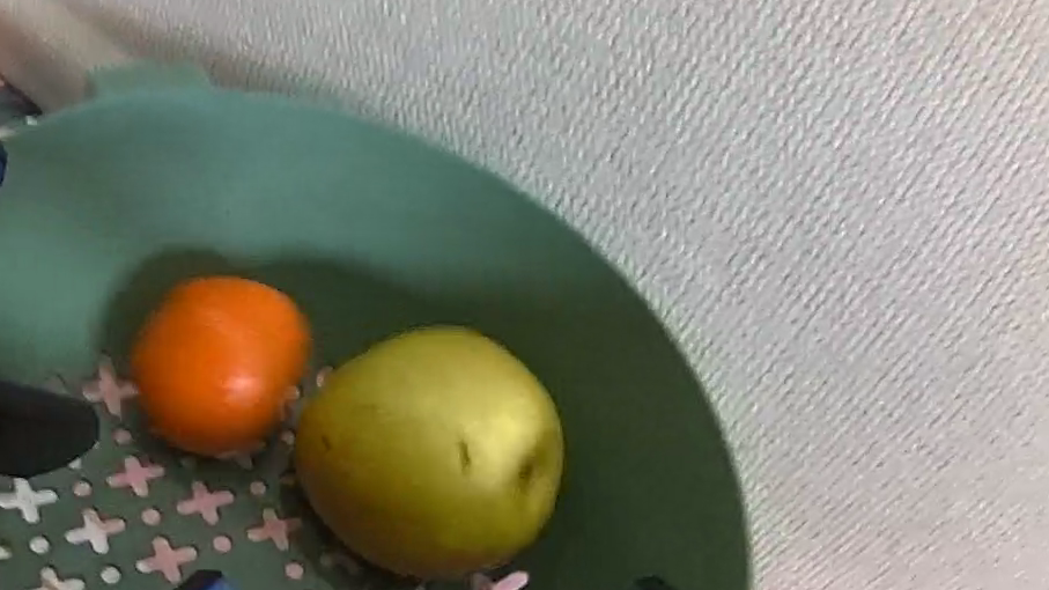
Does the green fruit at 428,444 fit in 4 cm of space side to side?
no
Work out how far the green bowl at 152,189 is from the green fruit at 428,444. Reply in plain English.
Approximately 8.8 cm.
